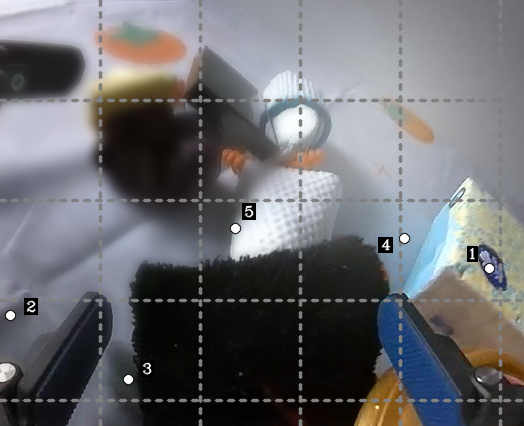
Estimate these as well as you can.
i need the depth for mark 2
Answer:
10.3 centimeters.
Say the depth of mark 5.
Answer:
17.1 centimeters.
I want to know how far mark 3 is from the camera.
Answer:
11.0 centimeters.
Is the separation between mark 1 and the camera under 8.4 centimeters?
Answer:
No.
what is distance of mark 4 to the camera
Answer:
24.7 centimeters.
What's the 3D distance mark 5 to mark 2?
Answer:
10.5 centimeters.
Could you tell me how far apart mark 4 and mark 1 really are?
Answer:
8.9 centimeters.
